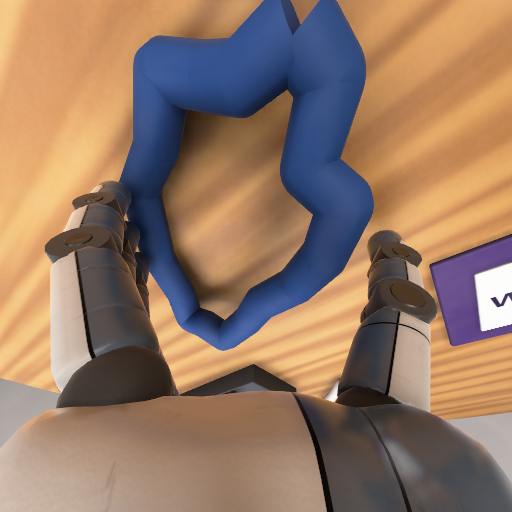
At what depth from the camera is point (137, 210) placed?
12.5 cm

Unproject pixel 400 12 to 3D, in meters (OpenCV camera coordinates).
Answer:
(0.059, -0.100, 0.090)

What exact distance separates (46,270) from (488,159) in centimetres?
32.2

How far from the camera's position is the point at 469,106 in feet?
0.354

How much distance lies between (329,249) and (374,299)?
0.028m

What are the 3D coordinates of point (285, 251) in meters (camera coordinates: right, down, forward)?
(0.022, -0.003, 0.166)

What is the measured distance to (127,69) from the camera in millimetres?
104

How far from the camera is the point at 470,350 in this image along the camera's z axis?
0.238 meters

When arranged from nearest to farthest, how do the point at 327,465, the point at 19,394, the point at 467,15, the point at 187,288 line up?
the point at 327,465, the point at 467,15, the point at 187,288, the point at 19,394

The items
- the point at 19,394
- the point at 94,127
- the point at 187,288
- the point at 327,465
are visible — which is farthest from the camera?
the point at 19,394

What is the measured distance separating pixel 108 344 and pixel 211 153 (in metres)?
0.112

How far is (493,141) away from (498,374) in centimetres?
30.7

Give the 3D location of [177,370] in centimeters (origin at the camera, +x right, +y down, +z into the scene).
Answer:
(-10.4, 15.2, 29.1)

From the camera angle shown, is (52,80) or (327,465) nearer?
(327,465)

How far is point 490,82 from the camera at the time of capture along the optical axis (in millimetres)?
102

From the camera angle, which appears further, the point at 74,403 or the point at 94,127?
the point at 94,127

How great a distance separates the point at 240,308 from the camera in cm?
14.1

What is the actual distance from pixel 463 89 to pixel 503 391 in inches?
15.79

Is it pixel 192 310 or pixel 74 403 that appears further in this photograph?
pixel 192 310

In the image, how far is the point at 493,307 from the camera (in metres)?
0.185

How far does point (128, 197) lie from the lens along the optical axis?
11.3 centimetres

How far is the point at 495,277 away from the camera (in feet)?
0.540

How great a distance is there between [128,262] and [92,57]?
0.097 metres
